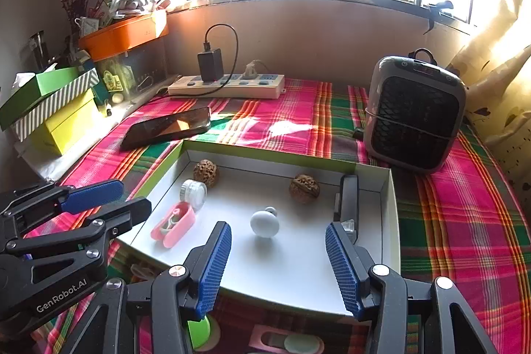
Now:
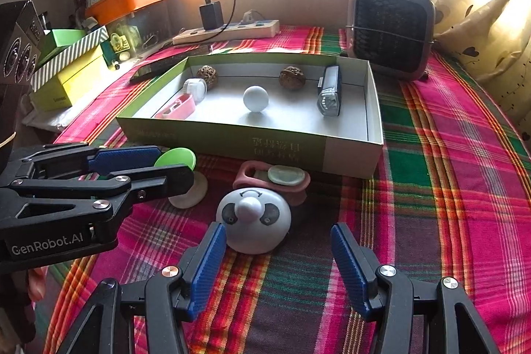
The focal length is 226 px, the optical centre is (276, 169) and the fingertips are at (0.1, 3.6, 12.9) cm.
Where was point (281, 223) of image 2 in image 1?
out of view
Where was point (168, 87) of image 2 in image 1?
[163, 181]
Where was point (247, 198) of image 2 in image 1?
out of view
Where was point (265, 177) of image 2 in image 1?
[281, 344]
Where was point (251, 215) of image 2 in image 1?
out of view
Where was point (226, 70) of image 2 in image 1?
[228, 162]
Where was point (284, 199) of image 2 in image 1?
out of view
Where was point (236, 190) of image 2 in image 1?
out of view
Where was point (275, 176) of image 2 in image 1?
[291, 347]
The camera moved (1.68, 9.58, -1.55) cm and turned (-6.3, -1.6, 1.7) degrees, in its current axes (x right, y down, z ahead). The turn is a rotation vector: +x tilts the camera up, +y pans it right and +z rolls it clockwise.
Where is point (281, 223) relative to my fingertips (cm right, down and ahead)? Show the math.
Same point in image 1: out of view, so can't triangulate
Depth ≈ 12.5 cm
Right of the camera = (x - centre x) · depth / focal length = (281 - 276) · 12.5 / 226 = 0.3 cm
Down from the camera = (y - centre y) · depth / focal length = (223 - 169) · 12.5 / 226 = 3.0 cm
From the fingertips = (right, down, depth) - fingertips = (0.3, 3.0, 12.5) - (0.1, 3.6, 12.9) = (0.2, -0.6, -0.4) cm
Between the fingers? yes
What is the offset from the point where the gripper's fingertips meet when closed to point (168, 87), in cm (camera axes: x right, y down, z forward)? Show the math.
Same point in image 1: (163, 181)
Lens distortion: too large to triangulate
Depth ≈ 24.9 cm
Right of the camera ≈ -13.7 cm
Down from the camera ≈ -10.5 cm
From the fingertips = (right, down, depth) - fingertips = (-13.7, -10.5, 24.9) - (0.1, 3.6, 12.9) = (-13.8, -14.1, 12.0) cm
Between the fingers? no
